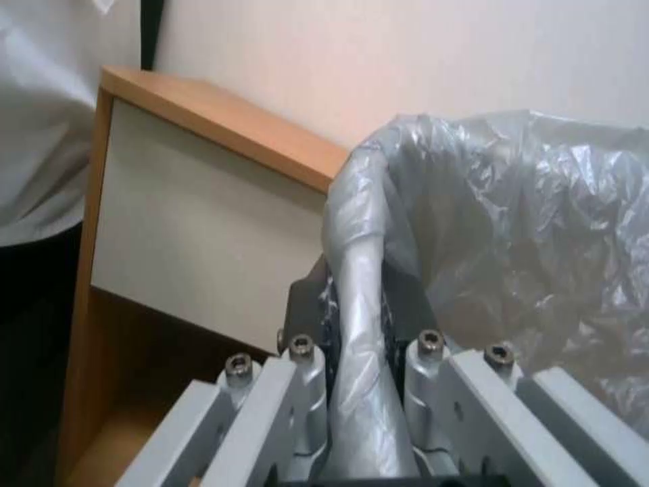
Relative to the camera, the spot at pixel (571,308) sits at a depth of 7 inches.
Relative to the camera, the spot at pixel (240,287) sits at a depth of 13 inches.
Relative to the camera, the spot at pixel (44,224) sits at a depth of 13 inches.
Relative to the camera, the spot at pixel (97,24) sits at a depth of 14 inches.
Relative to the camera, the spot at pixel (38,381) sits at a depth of 21 inches.
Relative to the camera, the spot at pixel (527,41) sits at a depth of 24 inches.
